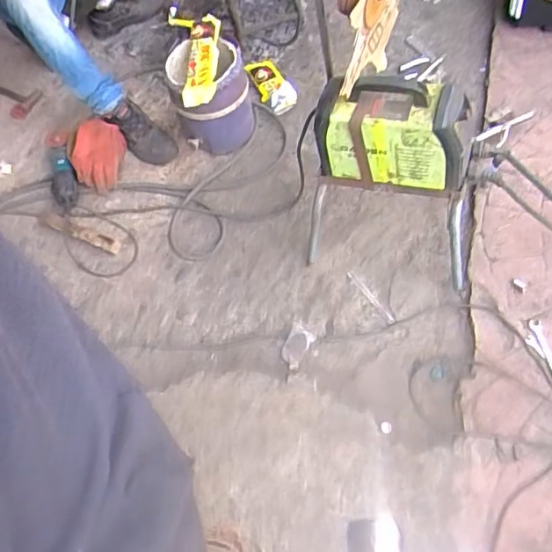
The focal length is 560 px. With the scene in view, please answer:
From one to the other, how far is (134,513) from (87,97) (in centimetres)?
152.9

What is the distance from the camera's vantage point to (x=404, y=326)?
4.321 feet

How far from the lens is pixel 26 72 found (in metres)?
1.82

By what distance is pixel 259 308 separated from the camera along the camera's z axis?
139.9cm

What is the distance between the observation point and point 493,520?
1127 mm

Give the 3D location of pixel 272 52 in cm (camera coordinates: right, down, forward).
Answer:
(-1.0, -73.4, 183.5)

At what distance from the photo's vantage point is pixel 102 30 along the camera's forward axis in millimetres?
1845

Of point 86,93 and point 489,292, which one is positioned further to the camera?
point 86,93

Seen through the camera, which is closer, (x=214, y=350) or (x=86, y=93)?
(x=214, y=350)

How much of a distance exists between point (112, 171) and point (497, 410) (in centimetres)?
114.3

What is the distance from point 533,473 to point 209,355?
0.75m

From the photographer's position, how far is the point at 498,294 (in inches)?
51.68

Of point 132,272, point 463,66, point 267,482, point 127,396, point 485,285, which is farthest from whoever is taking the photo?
point 463,66

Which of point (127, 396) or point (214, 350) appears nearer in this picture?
point (127, 396)

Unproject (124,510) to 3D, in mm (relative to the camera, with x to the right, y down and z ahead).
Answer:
(-66, 102, 242)

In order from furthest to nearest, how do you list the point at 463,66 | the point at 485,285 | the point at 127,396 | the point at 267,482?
the point at 463,66 > the point at 485,285 > the point at 267,482 > the point at 127,396

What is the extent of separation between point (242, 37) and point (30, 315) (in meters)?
1.84

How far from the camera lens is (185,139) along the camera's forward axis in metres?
1.58

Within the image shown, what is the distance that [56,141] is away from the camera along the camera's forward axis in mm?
1629

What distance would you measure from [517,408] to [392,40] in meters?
1.12

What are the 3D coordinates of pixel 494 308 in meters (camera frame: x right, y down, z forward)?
(0.507, 0.077, 1.298)

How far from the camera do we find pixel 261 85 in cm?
170.2

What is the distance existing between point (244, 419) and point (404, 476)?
36.3 centimetres
